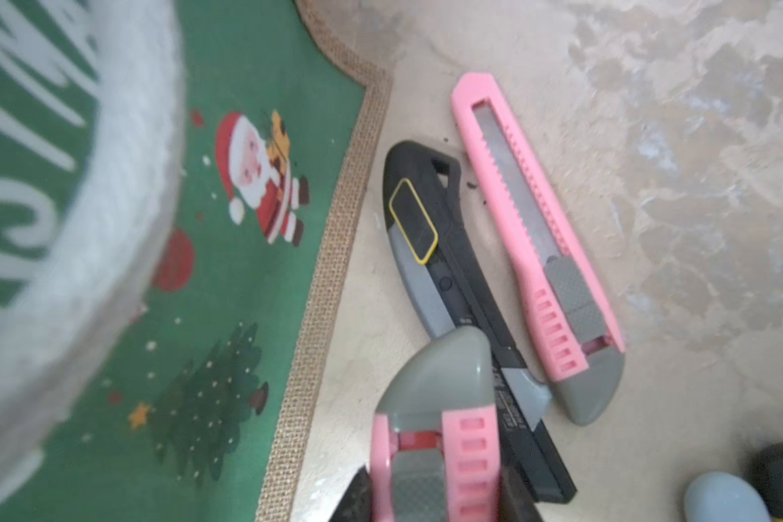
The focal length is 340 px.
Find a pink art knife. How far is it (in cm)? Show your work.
Position in the image: (439, 391)
Opposite edges: (369, 468), (500, 468)
Span in pixels = 500 - 369 = 131 px
Actual span ≈ 3.4 cm
Distance = focal length · actual span / span in pixels = 340 · 3.4 / 131 = 8.8 cm
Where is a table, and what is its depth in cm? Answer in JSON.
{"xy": [742, 211], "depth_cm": 15.9}
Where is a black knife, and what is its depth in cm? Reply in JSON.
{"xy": [447, 275], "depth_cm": 14.7}
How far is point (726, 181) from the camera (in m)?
0.162
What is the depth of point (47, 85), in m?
0.060
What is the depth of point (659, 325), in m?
0.154
